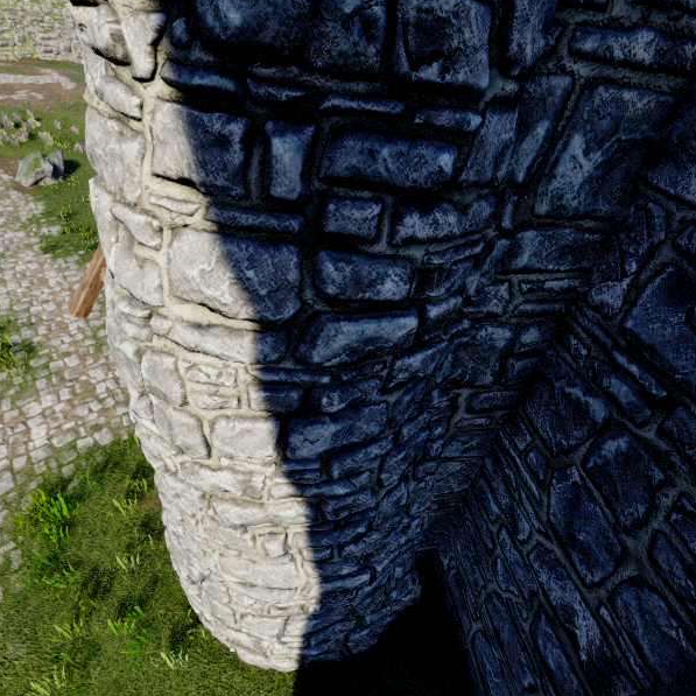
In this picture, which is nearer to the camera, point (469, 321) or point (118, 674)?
point (469, 321)

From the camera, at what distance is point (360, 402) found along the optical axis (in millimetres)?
2813

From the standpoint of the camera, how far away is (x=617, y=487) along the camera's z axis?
272 centimetres

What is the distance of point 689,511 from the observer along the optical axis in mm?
2236

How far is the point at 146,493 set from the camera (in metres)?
6.76

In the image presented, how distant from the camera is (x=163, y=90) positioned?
1613 mm

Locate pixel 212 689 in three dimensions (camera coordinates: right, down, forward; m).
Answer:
(-1.76, 4.44, 4.91)

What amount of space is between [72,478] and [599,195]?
28.7 feet

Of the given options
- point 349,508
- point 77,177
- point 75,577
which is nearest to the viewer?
point 349,508

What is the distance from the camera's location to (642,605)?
8.44 ft

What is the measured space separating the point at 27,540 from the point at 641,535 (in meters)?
8.17

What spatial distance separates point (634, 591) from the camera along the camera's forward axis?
2.63 m

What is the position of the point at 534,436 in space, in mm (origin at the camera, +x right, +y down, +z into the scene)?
(1792, 850, 3585)

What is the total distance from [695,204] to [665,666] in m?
2.91

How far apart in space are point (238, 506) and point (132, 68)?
2.96m

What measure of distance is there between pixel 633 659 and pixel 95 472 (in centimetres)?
802

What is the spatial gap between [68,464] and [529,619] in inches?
310

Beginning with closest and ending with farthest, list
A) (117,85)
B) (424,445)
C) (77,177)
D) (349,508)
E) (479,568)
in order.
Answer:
1. (117,85)
2. (349,508)
3. (424,445)
4. (479,568)
5. (77,177)

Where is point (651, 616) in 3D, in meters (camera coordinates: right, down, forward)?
(2.04, 1.80, 2.52)

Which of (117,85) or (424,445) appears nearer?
(117,85)

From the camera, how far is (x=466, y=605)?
516cm

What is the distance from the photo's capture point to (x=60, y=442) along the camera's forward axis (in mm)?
7424

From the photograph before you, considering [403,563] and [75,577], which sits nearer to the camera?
[403,563]
